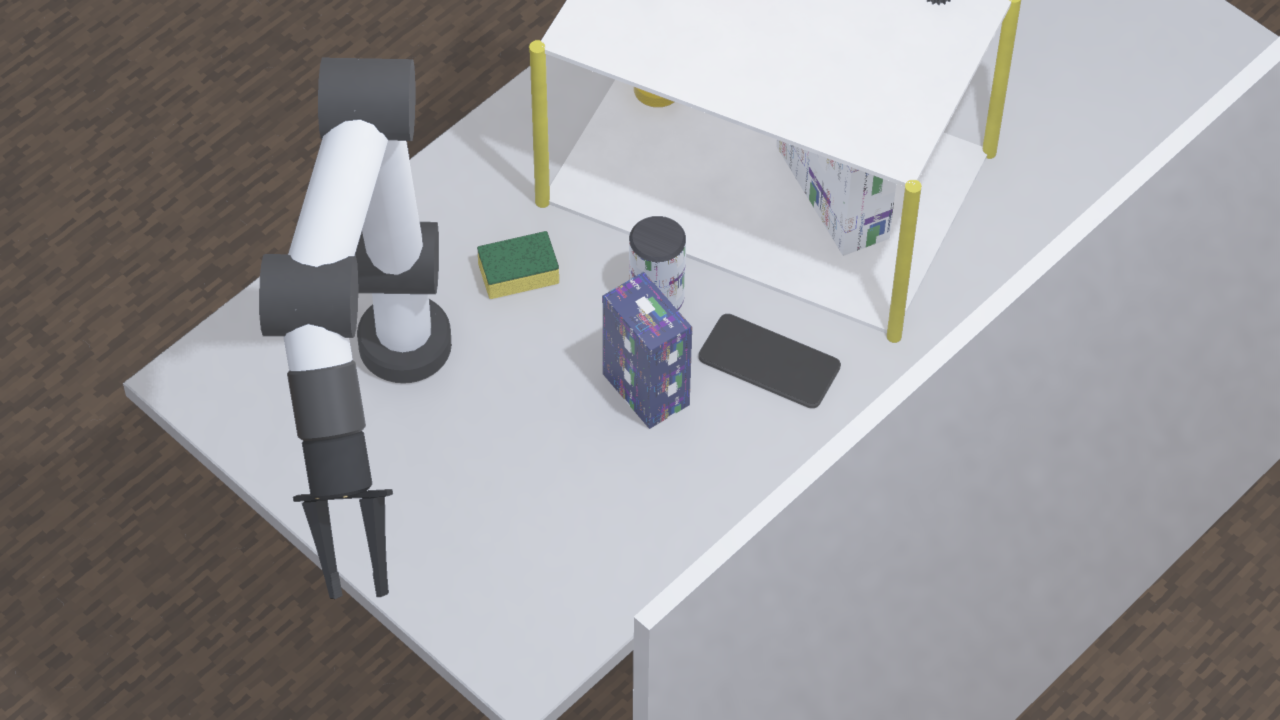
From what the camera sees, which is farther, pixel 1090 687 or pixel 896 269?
pixel 1090 687

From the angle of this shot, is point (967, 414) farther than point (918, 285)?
No

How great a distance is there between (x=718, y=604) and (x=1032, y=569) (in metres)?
0.855

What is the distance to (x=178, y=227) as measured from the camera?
15.061ft

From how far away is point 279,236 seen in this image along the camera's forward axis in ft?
15.035

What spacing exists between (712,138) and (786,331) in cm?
29.4

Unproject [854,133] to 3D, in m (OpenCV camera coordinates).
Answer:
(0.238, -0.251, 3.491)

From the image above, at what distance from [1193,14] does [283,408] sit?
126.1 cm

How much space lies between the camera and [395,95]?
3.106 meters

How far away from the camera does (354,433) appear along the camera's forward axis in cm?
312.7

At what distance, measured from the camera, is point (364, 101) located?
10.191 feet

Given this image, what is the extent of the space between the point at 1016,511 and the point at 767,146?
0.577m

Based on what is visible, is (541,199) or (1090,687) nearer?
(541,199)

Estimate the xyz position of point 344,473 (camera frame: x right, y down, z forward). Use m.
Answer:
(-0.293, 0.113, 3.122)

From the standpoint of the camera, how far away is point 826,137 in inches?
137.31

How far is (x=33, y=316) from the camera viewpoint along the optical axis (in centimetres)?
450.0

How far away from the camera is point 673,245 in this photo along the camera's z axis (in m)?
3.613
